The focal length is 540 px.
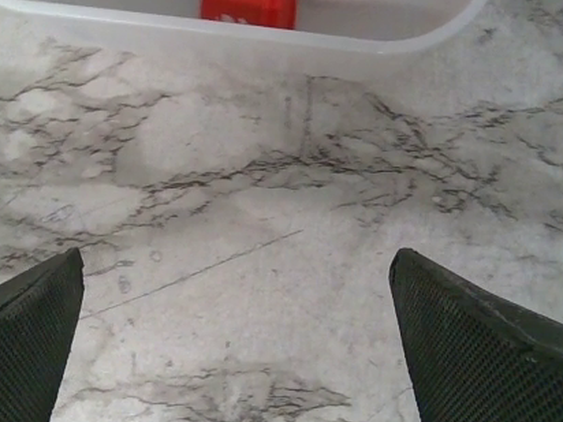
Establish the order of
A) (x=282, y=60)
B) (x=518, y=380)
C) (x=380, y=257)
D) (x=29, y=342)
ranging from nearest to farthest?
(x=518, y=380)
(x=29, y=342)
(x=282, y=60)
(x=380, y=257)

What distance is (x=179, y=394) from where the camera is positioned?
26.4 cm

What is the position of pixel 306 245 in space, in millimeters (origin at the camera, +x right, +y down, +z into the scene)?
(12, 17, 275)

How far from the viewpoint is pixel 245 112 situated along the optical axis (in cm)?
28.4

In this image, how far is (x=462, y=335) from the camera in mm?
104

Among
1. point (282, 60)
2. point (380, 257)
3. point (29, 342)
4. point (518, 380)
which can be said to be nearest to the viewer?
point (518, 380)

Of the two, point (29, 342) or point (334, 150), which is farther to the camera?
point (334, 150)

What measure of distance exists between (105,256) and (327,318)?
117 mm

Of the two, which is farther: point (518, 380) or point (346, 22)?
point (346, 22)

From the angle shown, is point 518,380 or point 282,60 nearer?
point 518,380

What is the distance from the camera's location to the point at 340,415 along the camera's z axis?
0.264 m

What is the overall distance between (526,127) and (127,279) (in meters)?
0.220

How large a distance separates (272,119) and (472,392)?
0.204 meters

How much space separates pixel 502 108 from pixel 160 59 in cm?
18.2

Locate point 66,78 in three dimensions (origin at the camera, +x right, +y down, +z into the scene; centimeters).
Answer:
(-11.8, -7.3, 28.6)

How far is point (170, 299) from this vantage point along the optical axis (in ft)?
0.886

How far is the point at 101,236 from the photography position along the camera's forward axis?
10.79 inches

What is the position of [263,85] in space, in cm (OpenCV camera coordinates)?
(-1.0, -6.7, 28.6)

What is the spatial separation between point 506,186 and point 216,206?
0.148 meters

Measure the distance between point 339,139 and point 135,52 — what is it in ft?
0.387

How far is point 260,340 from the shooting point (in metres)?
0.268

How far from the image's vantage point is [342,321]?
10.62 inches

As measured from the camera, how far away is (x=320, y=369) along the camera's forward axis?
267 millimetres
